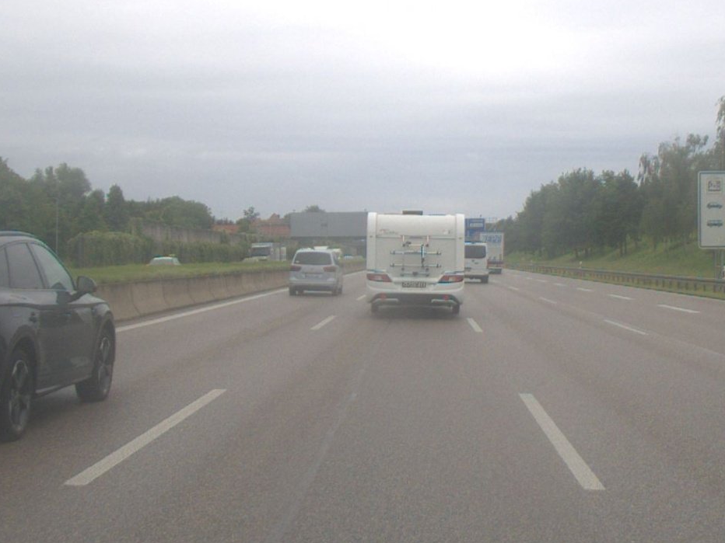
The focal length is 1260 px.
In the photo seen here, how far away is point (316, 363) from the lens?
17953 millimetres

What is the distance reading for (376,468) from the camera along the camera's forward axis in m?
9.08

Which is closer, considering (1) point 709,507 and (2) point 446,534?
(2) point 446,534

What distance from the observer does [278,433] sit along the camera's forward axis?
11.1 m

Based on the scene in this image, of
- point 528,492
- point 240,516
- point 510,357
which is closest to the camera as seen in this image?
point 240,516

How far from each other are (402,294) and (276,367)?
13030 mm

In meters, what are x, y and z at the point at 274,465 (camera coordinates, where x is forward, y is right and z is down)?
(9.28, -0.64, 1.36)

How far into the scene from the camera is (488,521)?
736 cm

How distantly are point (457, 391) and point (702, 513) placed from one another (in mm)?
6857

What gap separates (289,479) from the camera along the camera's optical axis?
864cm

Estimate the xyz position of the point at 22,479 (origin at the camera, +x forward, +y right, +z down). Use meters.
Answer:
(8.70, -2.29, 1.35)

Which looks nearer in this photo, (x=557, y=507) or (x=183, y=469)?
(x=557, y=507)

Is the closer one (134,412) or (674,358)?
(134,412)

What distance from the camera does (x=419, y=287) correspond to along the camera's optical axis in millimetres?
30070

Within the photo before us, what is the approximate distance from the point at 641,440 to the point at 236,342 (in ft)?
40.7

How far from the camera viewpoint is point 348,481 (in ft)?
28.4

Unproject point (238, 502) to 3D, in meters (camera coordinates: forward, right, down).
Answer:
(7.82, -0.76, 1.36)

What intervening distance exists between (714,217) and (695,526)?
182 ft

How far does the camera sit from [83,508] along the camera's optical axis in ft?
25.6

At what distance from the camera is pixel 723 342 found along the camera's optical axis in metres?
23.3

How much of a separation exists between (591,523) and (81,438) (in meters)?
4.89

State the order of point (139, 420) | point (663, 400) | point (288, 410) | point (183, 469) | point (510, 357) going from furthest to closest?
1. point (510, 357)
2. point (663, 400)
3. point (288, 410)
4. point (139, 420)
5. point (183, 469)

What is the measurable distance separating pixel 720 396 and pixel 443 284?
1611 centimetres
